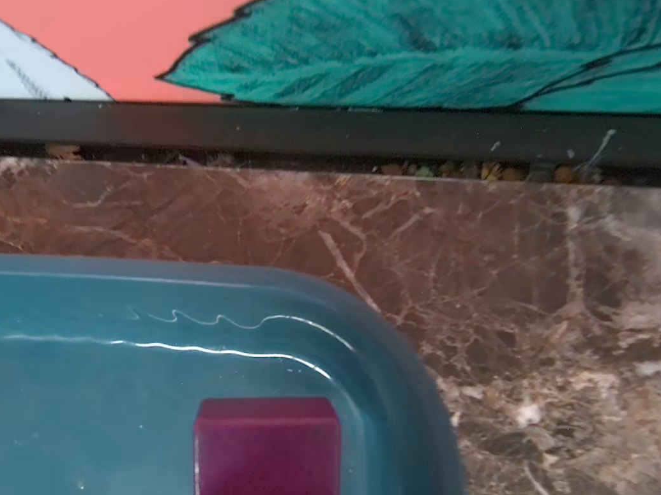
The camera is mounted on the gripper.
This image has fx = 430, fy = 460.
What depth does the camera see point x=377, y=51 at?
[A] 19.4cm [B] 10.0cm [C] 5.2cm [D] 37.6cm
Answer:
[A]
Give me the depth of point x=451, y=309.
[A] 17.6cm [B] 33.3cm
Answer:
[A]
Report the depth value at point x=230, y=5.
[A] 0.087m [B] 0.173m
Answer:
[B]
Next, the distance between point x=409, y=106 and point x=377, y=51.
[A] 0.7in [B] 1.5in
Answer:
[B]
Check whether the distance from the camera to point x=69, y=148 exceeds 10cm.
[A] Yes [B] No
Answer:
[A]
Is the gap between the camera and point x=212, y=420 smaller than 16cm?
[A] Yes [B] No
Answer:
[A]
